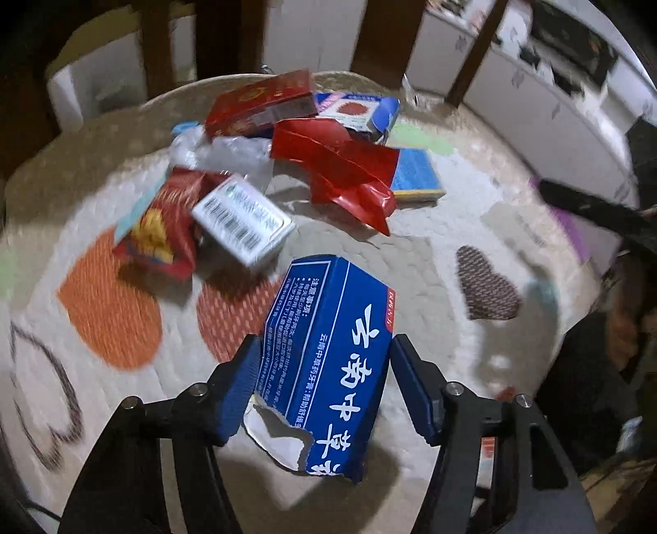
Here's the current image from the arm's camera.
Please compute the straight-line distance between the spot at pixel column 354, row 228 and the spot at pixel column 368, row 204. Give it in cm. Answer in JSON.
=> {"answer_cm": 2.3}
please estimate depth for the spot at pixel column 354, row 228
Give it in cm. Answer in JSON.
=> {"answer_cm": 18.2}
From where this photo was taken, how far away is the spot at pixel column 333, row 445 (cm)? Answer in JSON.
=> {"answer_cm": 8.8}
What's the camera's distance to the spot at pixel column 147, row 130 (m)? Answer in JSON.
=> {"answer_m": 0.168}
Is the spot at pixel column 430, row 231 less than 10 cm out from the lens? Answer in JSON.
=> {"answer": false}
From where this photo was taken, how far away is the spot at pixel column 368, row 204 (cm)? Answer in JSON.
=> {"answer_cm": 16.4}
